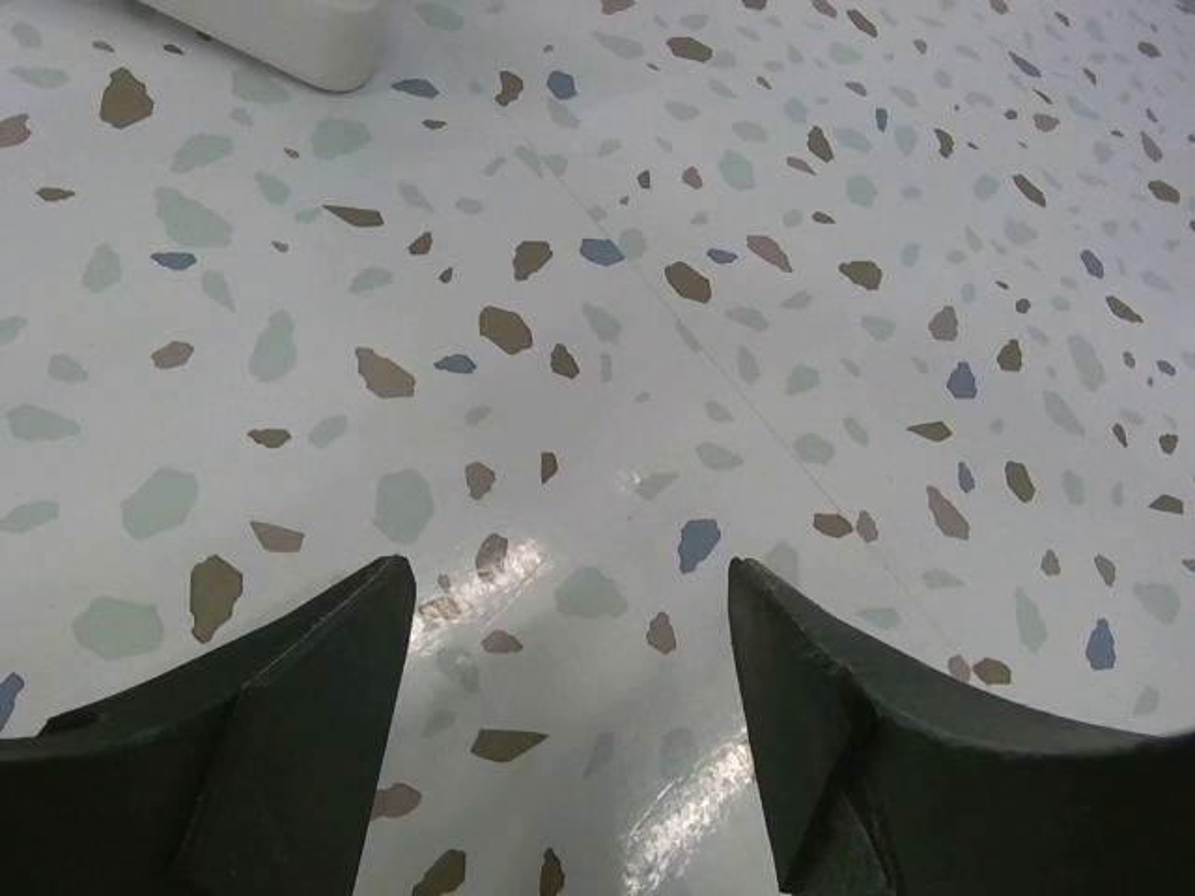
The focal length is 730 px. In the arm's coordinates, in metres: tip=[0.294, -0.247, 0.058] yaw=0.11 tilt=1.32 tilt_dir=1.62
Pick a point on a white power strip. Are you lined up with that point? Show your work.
White power strip: pixel (325, 42)
Spot straight below the gripper: (531, 631)
Offset right in the picture ~ -0.080 m
Offset up in the picture ~ 0.177 m
Picture right, in the arm's axes = (cos(yaw), sin(yaw)) = (cos(0.11), sin(0.11)) = (0.994, 0.110)
Picture up, in the arm's axes = (-sin(yaw), cos(yaw)) = (-0.110, 0.994)
Move = offset right * picture right + offset up * picture up = -0.080 * (0.994, 0.110) + 0.177 * (-0.110, 0.994) = (-0.099, 0.167) m
Goal = tip + move = (0.294, -0.247) + (-0.099, 0.167) = (0.195, -0.080) m
Distance to move = sqrt((-0.099)**2 + 0.167**2) = 0.194 m
Lined up (within 0.02 m)? 0.194 >= 0.02, so no
